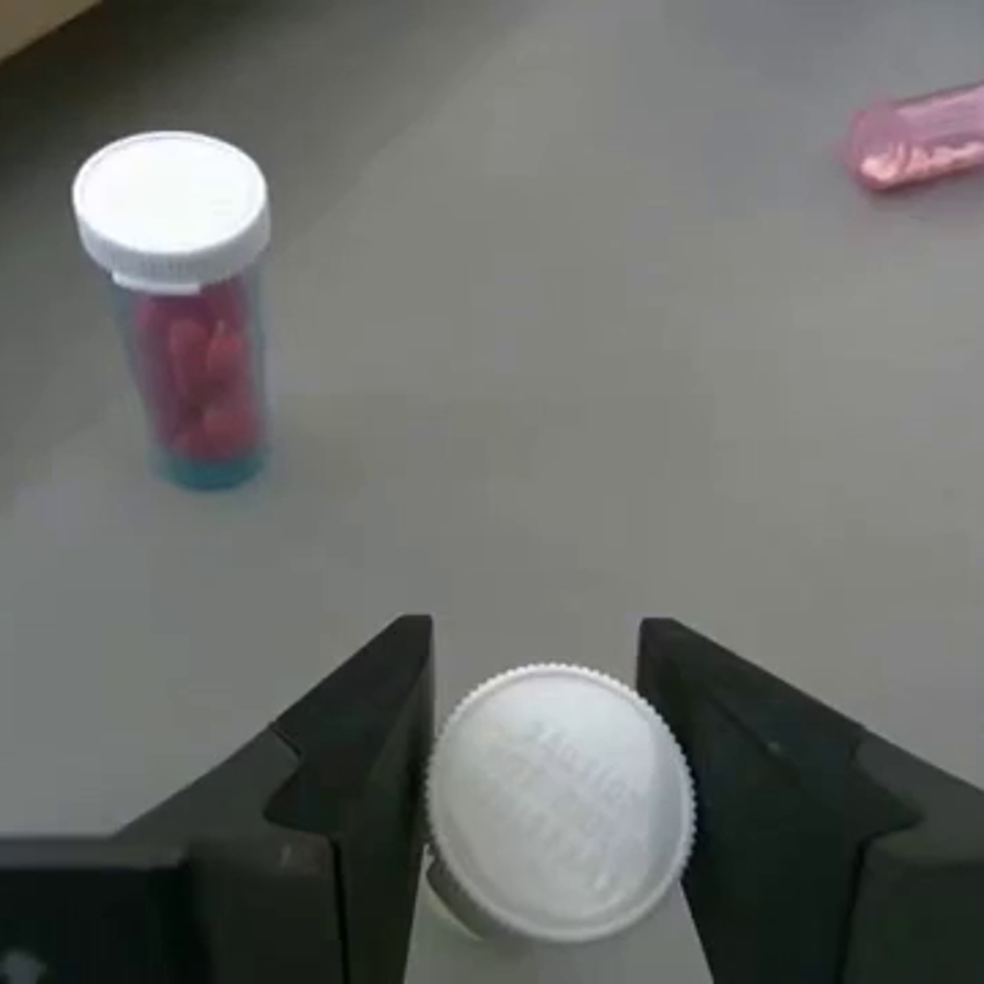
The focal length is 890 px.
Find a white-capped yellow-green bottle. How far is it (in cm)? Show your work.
Location: (553, 804)
Opposite edges: (427, 804), (695, 804)
Apparent size = 695 - 427 = 268 px
True size ~ 2.6 cm
Distance from the camera = focal length * true size / apparent size = 890 * 2.6 / 268 = 8.6 cm
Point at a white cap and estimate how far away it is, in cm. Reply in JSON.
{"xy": [173, 206], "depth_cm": 12.1}
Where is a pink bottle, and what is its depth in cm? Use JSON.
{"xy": [958, 129], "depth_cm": 24.9}
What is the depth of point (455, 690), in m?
0.15
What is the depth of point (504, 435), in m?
0.19
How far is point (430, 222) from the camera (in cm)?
21.7
